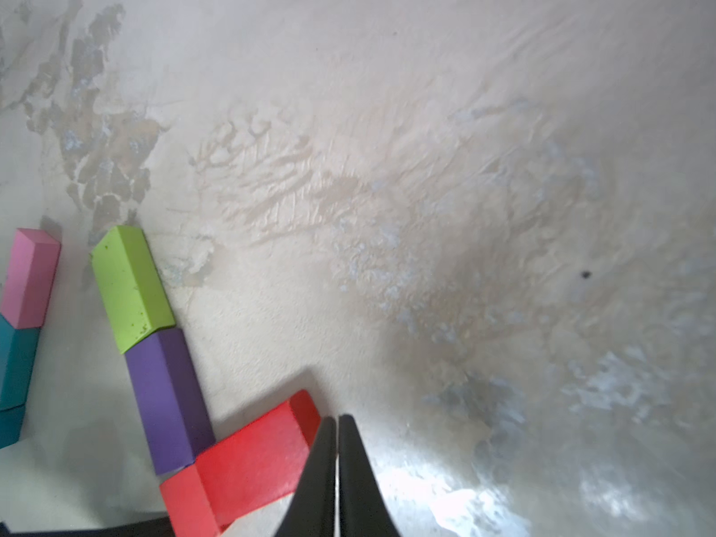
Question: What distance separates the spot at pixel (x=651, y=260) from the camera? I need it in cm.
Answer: 9.4 centimetres

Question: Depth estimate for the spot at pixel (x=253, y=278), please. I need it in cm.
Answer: 14.1 centimetres

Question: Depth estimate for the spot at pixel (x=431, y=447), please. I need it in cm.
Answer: 11.4 centimetres

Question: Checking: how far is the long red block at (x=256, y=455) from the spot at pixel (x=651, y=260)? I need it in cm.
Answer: 15.0 centimetres

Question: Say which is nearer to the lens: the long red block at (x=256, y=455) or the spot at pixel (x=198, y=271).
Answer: the long red block at (x=256, y=455)

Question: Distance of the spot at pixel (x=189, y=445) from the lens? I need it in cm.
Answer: 13.5 centimetres

